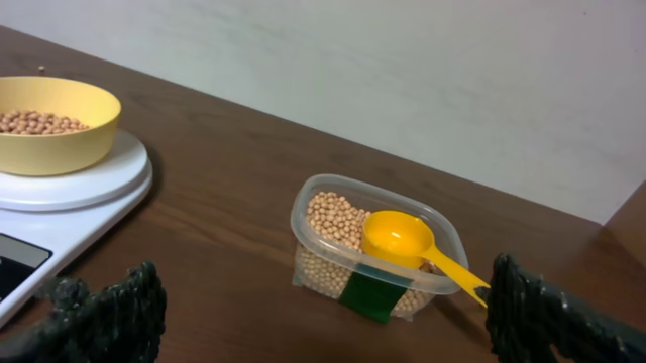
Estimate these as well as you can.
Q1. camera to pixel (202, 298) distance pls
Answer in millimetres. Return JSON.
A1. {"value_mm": 264}

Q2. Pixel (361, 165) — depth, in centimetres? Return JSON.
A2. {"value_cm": 54.2}

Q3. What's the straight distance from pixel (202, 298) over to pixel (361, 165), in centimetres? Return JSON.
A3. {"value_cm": 34.5}

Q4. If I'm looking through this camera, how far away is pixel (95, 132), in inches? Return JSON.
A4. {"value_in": 10.6}

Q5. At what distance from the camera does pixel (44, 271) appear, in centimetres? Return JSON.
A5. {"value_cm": 22.4}

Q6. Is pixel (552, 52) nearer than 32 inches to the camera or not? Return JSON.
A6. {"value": true}

